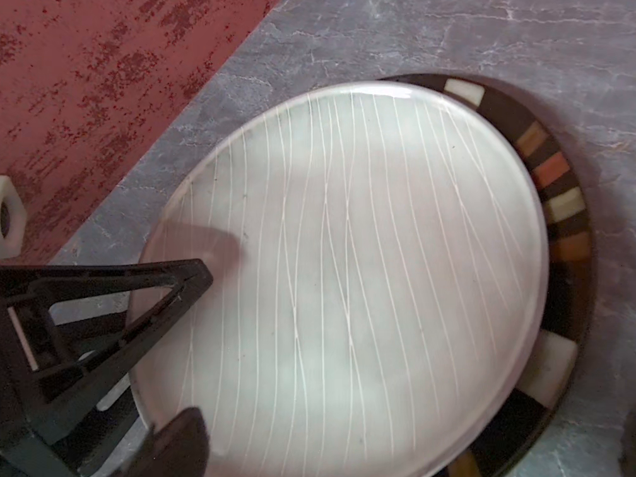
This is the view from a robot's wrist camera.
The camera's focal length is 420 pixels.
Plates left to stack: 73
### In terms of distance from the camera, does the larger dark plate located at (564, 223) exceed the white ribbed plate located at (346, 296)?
No

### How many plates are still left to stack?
There are 73 plates left to stack.

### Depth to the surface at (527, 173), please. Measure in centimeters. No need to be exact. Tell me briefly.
The camera is 18 cm from the surface at (527, 173).

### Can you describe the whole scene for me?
A pale plate with thin white lines sits on top of a dark plate with a rim of coloured blocks, on a grey marbled surface. A black gripper reaches in from the left, and a mottled red area fills the upper left corner.

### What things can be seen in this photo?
Two plates, a black gripper, a grey marbled surface, a mottled red area

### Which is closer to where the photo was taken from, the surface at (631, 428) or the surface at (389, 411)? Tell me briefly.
The surface at (631, 428) is closest.

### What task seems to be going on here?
The gripper seems to be either picking up the pale plate or placing it on the dark one.

